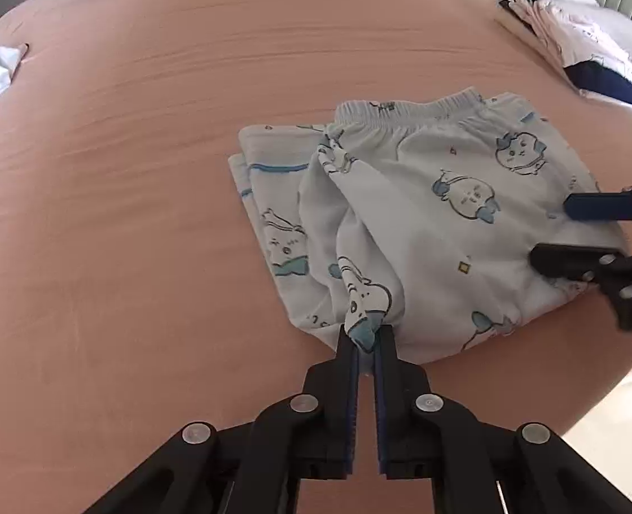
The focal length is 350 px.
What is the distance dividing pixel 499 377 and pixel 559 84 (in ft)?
1.311

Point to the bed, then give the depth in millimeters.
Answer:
(143, 95), 260 millimeters

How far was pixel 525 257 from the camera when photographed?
0.546 feet

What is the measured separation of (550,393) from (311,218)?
0.510 feet

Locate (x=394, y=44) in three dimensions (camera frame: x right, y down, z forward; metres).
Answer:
(0.079, -0.231, 0.324)

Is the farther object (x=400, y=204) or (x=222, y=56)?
(x=222, y=56)

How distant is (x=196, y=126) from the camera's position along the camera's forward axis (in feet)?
0.775

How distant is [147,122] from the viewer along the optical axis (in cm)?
23.9

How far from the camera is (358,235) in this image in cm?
14.8

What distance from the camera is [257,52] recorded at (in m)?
0.298

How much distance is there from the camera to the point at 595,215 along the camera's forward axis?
0.170 metres

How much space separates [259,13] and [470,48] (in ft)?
0.885

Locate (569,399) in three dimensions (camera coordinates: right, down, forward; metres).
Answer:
(0.134, 0.080, 0.140)

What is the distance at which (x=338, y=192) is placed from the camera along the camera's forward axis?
6.60 inches

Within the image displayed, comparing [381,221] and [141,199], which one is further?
[141,199]

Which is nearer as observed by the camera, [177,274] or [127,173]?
[177,274]

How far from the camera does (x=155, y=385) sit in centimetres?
14.2

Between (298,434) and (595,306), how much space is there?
20.6cm
